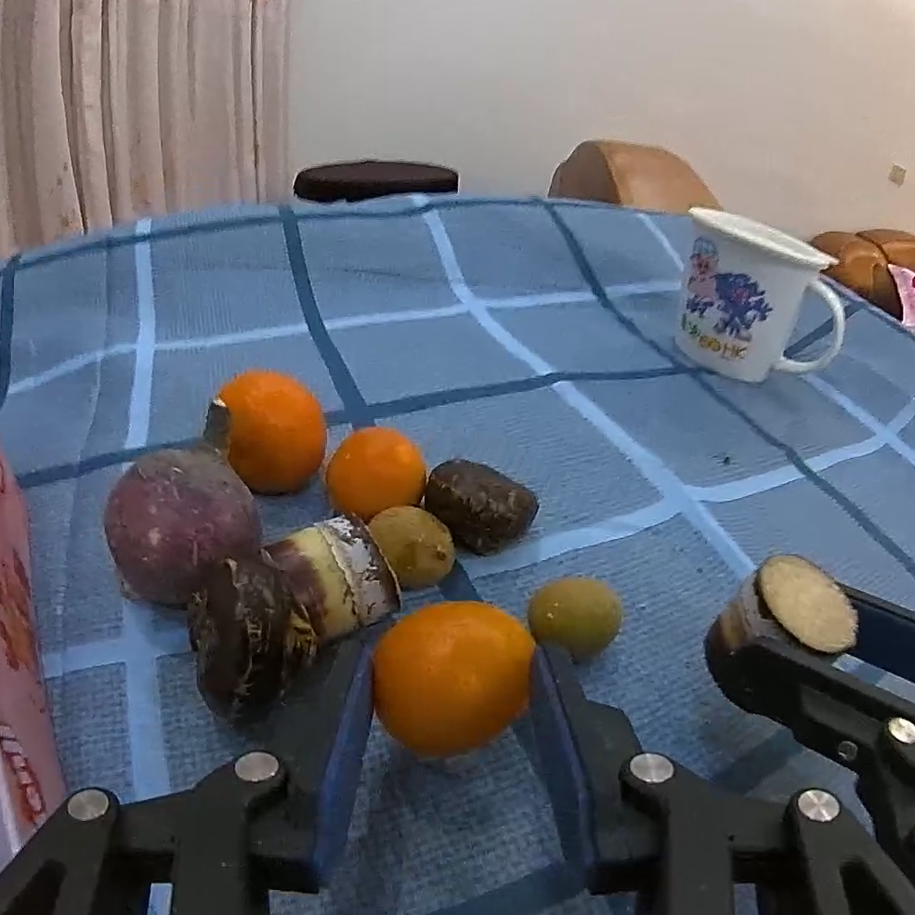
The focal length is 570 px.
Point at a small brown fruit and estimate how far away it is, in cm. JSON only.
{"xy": [412, 540], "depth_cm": 17.2}
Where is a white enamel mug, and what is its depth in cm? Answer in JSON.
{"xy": [748, 276], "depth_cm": 28.5}
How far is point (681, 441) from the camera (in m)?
0.262
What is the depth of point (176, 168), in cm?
144.2
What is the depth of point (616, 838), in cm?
6.6
